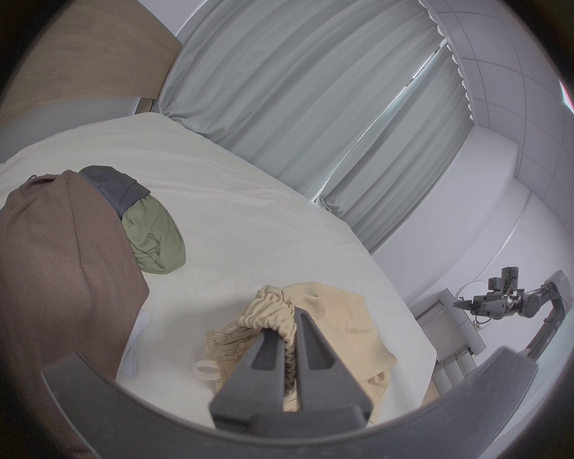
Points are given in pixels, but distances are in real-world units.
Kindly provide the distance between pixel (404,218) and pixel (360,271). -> The distance is about 166.7 cm.
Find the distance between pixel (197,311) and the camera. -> Around 18.7 cm.
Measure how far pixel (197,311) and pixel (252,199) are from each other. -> That's roughly 46.1 cm.
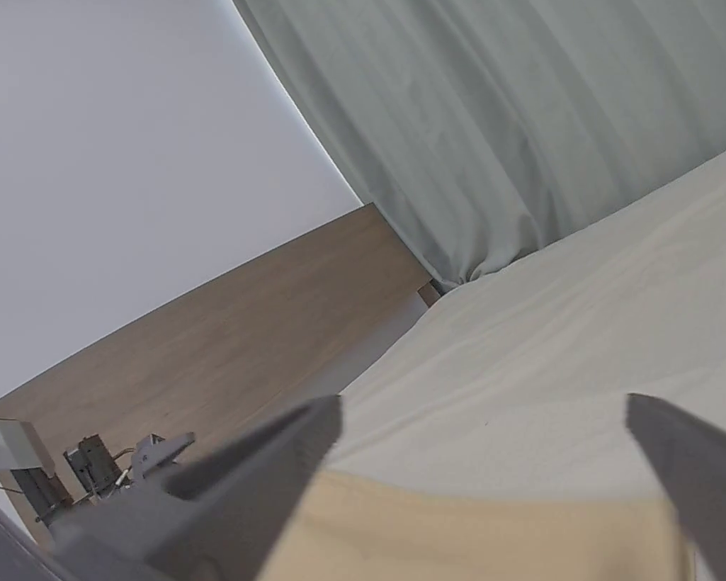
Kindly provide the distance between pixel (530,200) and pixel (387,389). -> The distance is about 65.8 cm.
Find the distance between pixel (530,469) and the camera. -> Around 28.2 cm.
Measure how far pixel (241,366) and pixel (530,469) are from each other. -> That's roughly 93.7 cm.
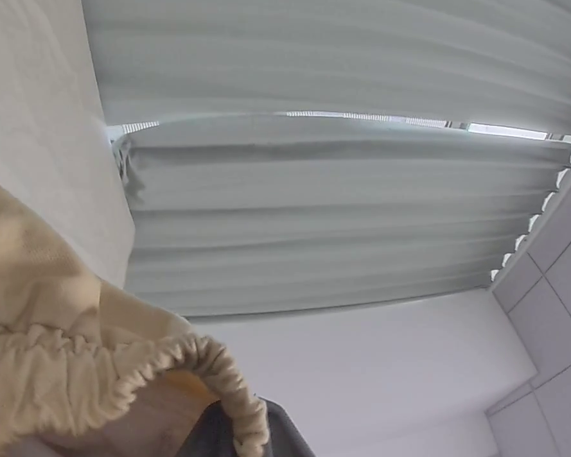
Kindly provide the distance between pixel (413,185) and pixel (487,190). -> The distance is about 52.7 cm.
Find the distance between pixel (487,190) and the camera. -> Around 173.9 cm.
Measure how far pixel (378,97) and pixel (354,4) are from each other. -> That's roughly 38.2 cm.
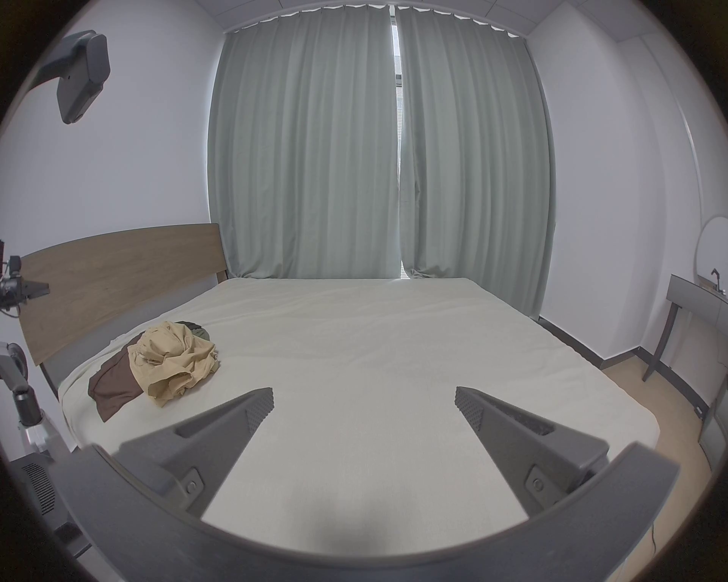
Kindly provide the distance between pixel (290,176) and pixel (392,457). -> The distance is about 159.8 cm.
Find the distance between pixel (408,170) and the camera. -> Around 120.8 cm.
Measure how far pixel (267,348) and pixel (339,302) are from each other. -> That's roughly 46.5 cm.
